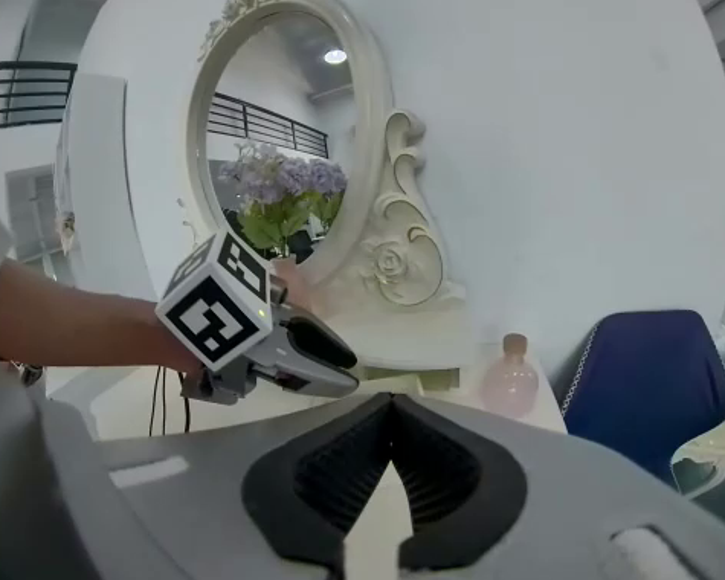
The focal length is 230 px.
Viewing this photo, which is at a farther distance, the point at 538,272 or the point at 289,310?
the point at 538,272

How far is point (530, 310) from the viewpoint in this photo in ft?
1.11

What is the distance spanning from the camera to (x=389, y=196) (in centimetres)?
32.9

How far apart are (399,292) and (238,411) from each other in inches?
13.66

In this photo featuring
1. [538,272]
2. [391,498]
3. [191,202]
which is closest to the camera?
[391,498]

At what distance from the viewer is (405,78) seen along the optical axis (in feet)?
0.89

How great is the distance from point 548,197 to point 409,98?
25.9 centimetres

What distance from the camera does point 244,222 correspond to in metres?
0.32

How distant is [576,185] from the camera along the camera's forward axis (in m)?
0.24

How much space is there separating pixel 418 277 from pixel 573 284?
26.9 centimetres

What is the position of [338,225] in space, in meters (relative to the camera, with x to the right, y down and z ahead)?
(-0.041, -0.107, 0.372)

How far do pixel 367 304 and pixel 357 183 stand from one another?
0.679 feet

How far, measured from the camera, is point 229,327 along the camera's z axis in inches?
5.91

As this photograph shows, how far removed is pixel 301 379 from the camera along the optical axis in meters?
0.21

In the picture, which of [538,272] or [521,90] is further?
[538,272]

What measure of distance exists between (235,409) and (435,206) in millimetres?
481

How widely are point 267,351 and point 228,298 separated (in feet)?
0.21

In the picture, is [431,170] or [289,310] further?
[431,170]

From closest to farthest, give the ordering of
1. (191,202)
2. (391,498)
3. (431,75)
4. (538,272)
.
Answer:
1. (391,498)
2. (431,75)
3. (538,272)
4. (191,202)

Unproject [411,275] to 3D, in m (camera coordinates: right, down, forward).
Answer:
(0.078, -0.023, 0.360)

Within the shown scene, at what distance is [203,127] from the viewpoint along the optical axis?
0.45 meters

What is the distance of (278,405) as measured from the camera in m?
0.36

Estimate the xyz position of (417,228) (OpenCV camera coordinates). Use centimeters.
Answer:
(8.2, -9.4, 33.4)
